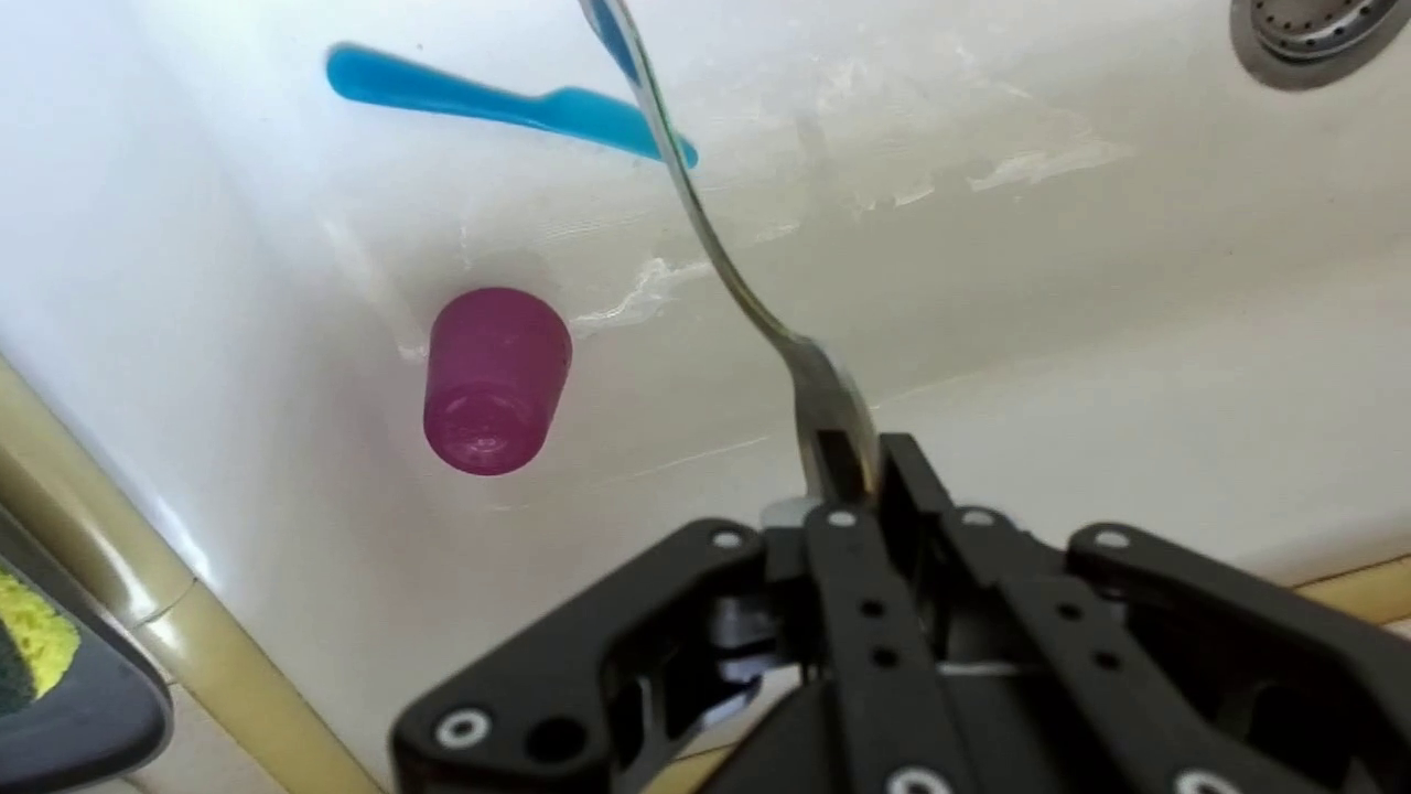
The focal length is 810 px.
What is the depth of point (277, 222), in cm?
39.0
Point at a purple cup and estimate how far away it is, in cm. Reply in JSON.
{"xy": [502, 345], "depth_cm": 40.0}
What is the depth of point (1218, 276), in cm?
49.2
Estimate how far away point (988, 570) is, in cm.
11.2
